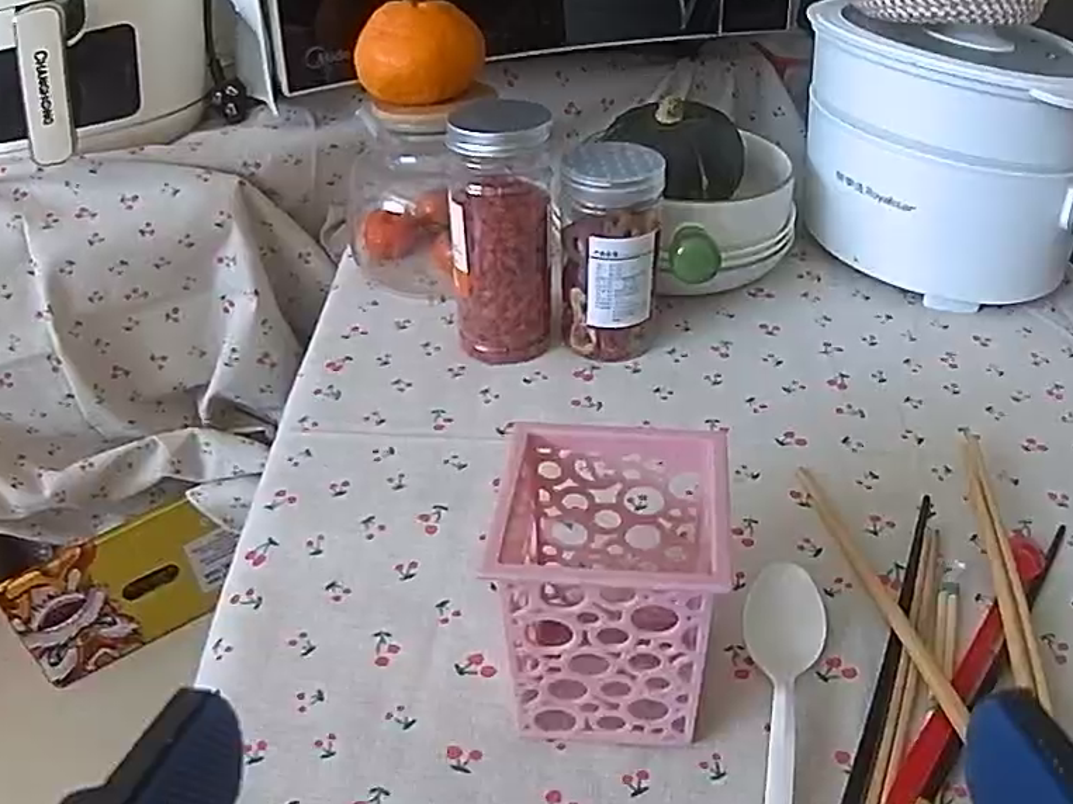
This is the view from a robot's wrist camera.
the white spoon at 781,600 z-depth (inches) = 14.3
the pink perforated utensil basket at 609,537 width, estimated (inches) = 2.9
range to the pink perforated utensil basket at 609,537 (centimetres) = 34.2
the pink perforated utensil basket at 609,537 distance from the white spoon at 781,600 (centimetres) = 8.2
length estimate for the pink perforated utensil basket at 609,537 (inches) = 4.7
